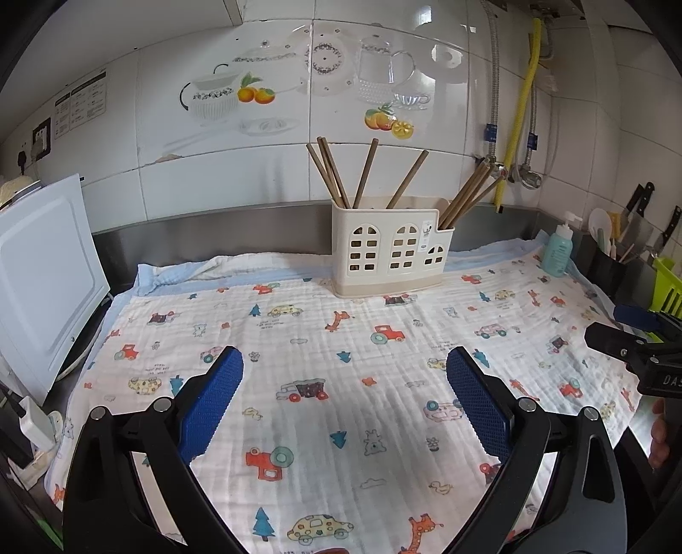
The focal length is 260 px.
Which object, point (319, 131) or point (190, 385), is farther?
point (319, 131)

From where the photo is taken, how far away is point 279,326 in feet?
1.113

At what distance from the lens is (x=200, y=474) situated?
0.157m

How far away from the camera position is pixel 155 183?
37.2 centimetres

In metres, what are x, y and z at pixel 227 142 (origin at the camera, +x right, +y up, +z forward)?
(-0.201, 0.229, 0.379)

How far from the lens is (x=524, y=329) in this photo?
13.22 inches

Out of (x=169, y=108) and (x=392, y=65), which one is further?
(x=392, y=65)

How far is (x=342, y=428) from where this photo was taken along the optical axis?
0.723 feet

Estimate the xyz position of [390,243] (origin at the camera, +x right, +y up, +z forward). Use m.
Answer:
(0.065, 0.046, 0.367)

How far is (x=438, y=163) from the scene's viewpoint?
48.8 cm

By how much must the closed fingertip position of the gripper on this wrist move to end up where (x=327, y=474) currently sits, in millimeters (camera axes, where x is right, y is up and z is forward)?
(-14, -136, 47)

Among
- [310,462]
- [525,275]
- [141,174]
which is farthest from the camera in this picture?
[525,275]

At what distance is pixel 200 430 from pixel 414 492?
19.5cm

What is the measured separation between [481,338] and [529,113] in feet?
1.807

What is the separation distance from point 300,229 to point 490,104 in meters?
0.513

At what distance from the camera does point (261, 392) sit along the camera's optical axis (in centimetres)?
25.0

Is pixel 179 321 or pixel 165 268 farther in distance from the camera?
pixel 165 268

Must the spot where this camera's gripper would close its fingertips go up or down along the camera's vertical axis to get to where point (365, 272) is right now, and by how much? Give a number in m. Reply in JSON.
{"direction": "up", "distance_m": 0.040}

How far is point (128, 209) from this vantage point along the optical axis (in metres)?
0.375

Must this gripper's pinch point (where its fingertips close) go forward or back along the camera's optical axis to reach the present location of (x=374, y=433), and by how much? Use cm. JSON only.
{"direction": "forward", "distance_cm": 8.6}

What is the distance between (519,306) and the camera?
15.14 inches

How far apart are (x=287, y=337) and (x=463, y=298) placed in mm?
289

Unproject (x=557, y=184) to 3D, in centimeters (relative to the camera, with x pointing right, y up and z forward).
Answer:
(59.4, 25.4, 51.7)

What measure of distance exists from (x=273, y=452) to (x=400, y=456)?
11.5 centimetres

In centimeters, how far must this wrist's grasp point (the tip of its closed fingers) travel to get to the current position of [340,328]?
21.7

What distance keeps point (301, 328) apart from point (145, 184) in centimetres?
39.9

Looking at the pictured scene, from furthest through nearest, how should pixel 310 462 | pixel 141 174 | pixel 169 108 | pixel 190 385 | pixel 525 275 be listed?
1. pixel 525 275
2. pixel 141 174
3. pixel 169 108
4. pixel 310 462
5. pixel 190 385
